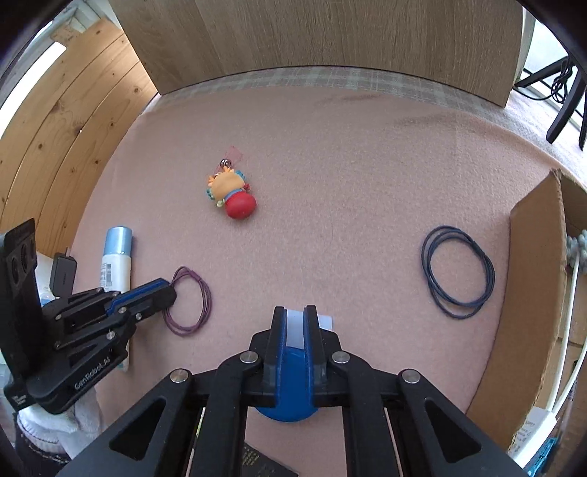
what's the real distance point [138, 248] to point [277, 360]
(in centimeters) Answer: 20.2 cm.
what's the real distance point [408, 329] to point [341, 124]
(in centimeters) Answer: 16.7 cm.
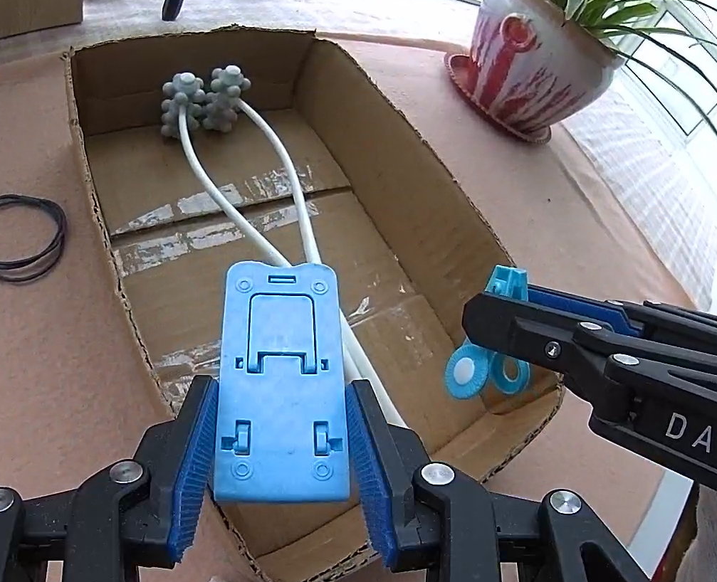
what's the real distance point [468, 23] to point [460, 121]
(in centimeters) Answer: 36.8 cm.
what's the real distance point [616, 28] to point [563, 501]
(in centimeters) Answer: 43.3 cm.
